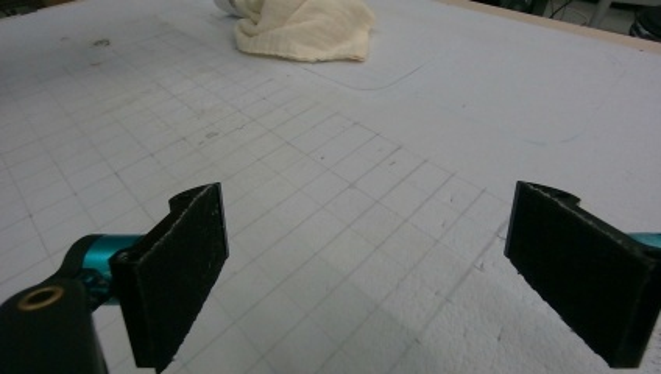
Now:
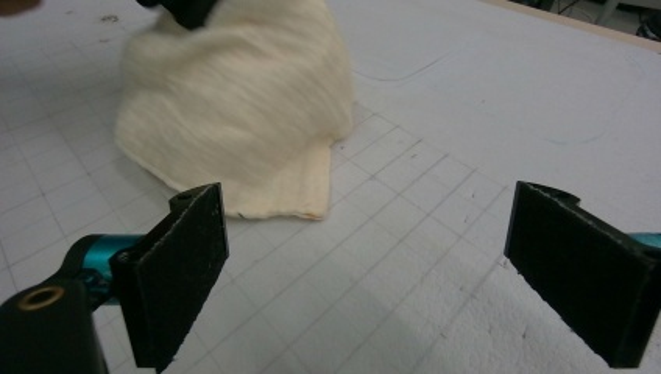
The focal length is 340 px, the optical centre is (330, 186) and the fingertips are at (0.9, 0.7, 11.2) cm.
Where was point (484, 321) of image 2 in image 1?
[458, 325]
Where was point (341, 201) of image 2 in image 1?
[319, 210]
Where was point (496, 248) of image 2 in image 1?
[473, 251]
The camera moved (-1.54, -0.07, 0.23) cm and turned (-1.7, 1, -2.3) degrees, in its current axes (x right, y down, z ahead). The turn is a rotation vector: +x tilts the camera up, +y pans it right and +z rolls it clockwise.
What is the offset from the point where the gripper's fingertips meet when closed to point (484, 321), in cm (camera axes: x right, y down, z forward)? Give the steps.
In image 1: (458, 325)
Lens distortion: small
Corrected for the turn = (458, 325) rotated by (1.7, -1, 2.3) degrees = (444, 317)
Parallax in x = 444 - 484 = -40 px
Pixels from centre = 444 - 330 = 114 px
Depth = (focal length · move right - pixels from centre · move ahead) / parallax = (340 · (-1.54) - 114 · 0.23) / (-40) = (-523.6 - 26.22) / (-40) = -549.82 / (-40) = 13.7 cm
Right of the camera = (x - centre x) · depth / focal length = (484 - 330) · 13.7 / 340 = 6.2 cm
Down from the camera = (y - centre y) · depth / focal length = (321 - 186) · 13.7 / 340 = 5.4 cm
Offset = (right, down, depth) - fingertips = (6.2, 5.4, 13.7) - (0.9, 0.7, 11.2) = (5.3, 4.7, 2.5) cm
Would the fingertips close on that exact spot? no
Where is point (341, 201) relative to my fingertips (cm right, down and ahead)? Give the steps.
In image 1: (319, 210)
Lens distortion: small
Corrected for the turn = (319, 210) rotated by (1.7, -1, 2.3) degrees = (312, 199)
Parallax in x = 312 - 341 = -29 px
Pixels from centre = 312 - 330 = -18 px
Depth = (focal length · move right - pixels from centre · move ahead) / parallax = (340 · (-1.54) - (-18) · 0.23) / (-29) = (-523.6 - (-4.14)) / (-29) = -519.46 / (-29) = 17.9 cm
Right of the camera = (x - centre x) · depth / focal length = (341 - 330) · 17.9 / 340 = 0.6 cm
Down from the camera = (y - centre y) · depth / focal length = (201 - 186) · 17.9 / 340 = 0.8 cm
Offset = (right, down, depth) - fingertips = (0.6, 0.8, 17.9) - (0.9, 0.7, 11.2) = (-0.3, 0.1, 6.7) cm
Would the fingertips close on that exact spot? no
